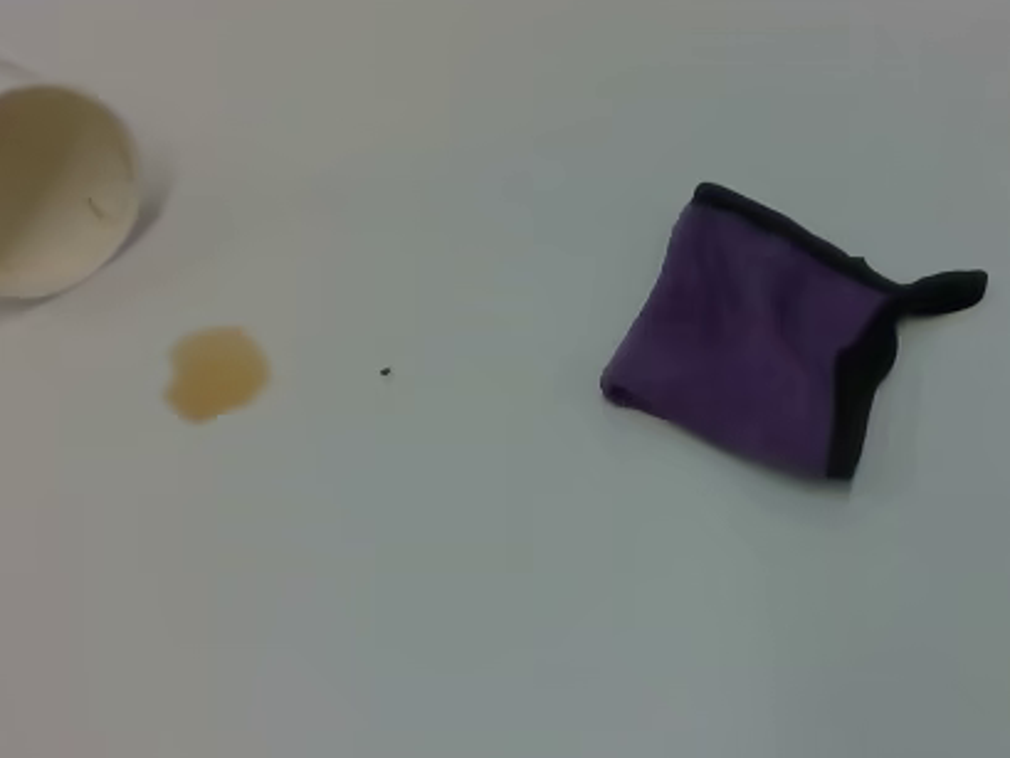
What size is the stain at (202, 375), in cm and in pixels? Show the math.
Actual size ~ 4.0 cm
Edges: (166, 390), (262, 352)
Size in the image = sqrt((262 - 166)**2 + (390 - 352)**2) = 103 px
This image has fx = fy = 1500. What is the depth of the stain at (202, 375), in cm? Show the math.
Depth = focal length * actual size / size in the image = 1500 * 4.0 / 103 = 58.3 cm
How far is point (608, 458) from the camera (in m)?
0.579
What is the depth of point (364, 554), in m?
0.556
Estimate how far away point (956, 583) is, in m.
0.553
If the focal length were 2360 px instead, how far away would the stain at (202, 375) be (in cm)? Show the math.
Depth = focal length * actual size / size in the image = 2360 * 4.0 / 103 = 91.7 cm
